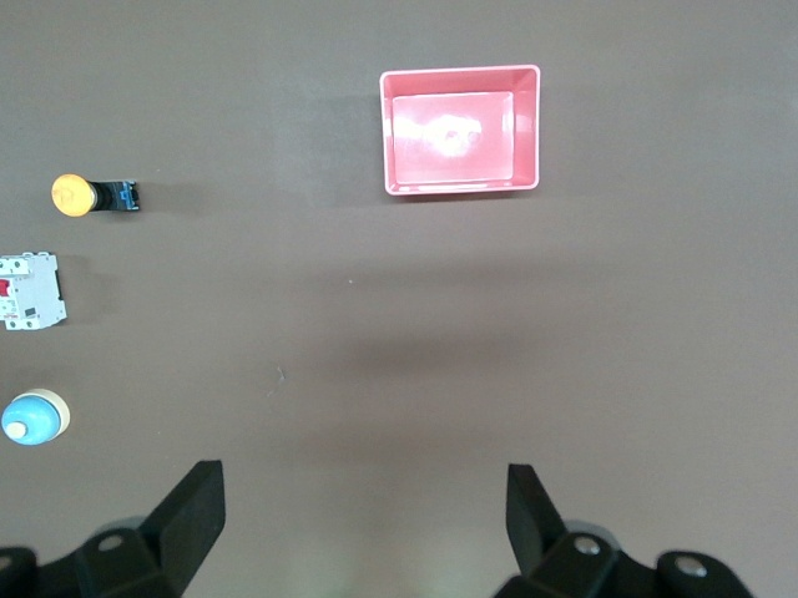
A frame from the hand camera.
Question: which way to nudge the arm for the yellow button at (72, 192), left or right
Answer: left

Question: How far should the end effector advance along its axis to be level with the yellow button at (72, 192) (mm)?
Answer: around 300 millimeters

